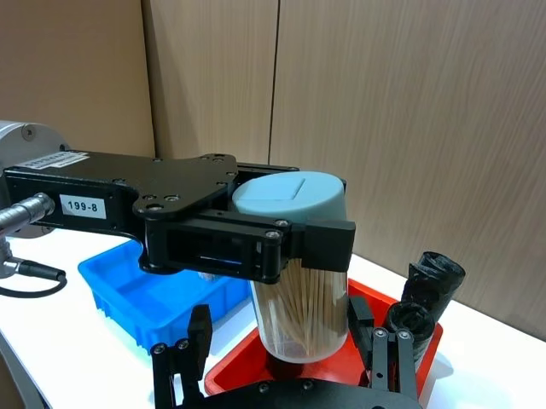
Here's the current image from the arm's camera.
At what distance from the camera does point (148, 72) appear (centimeters)? Tell me briefly.
Depth: 87.3 centimetres.
nearer the camera? point (361, 153) or point (108, 106)
Tell me briefly.
Looks like point (361, 153).
From this vantage point, how far off is point (401, 164) (centimeters)? Answer in a sentence.
It's roughly 54.1 centimetres from the lens.
Determine whether point (456, 122) is located at a distance greater than 100 centimetres from the camera. Answer yes or no.
No.
Verify: point (473, 384) has smaller depth from the camera than point (129, 286). Answer yes or no.
Yes.
